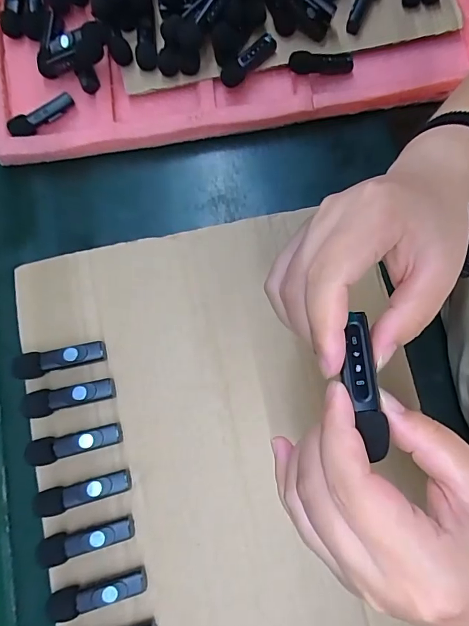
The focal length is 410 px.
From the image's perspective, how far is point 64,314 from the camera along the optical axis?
339 mm

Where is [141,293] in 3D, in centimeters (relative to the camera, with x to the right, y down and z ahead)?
(-7.4, -1.5, 34.4)

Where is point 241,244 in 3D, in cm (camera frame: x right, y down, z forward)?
(0.7, -5.8, 35.0)

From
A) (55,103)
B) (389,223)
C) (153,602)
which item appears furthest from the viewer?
(55,103)

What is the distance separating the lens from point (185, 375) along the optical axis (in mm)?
335

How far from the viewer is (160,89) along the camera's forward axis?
40.6 cm

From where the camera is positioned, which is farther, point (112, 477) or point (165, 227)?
point (165, 227)

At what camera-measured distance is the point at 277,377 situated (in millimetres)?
325

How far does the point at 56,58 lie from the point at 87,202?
128 mm

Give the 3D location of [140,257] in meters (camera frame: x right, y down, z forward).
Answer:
(-0.076, -0.046, 0.349)

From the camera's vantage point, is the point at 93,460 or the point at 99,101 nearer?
the point at 93,460

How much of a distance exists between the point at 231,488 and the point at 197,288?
6.32 inches

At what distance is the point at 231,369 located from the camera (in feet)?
1.094

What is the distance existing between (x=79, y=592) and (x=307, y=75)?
47.1 centimetres

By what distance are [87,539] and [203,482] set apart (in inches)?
3.38

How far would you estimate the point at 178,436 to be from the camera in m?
0.323

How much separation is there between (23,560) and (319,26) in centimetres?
55.2

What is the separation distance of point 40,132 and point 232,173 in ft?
0.585

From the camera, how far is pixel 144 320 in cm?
34.1

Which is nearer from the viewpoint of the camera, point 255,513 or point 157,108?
point 255,513

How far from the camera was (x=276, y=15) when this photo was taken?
38.8 centimetres

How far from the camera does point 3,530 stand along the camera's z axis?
37.1 cm

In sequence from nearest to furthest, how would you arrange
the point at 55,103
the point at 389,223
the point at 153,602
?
the point at 389,223 → the point at 153,602 → the point at 55,103
